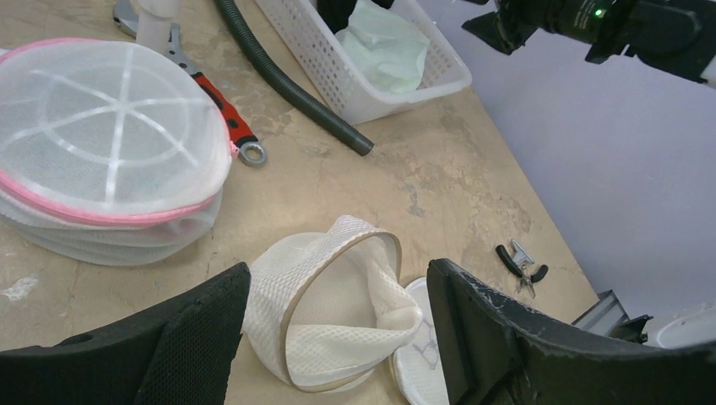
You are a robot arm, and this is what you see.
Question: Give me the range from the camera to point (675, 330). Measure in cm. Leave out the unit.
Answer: 41.6

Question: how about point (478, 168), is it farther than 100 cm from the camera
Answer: No

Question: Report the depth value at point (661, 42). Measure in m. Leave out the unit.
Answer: 0.306

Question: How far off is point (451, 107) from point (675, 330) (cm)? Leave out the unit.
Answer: 49.8

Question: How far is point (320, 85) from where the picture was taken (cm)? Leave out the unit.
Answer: 51.1

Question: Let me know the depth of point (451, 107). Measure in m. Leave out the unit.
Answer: 0.727

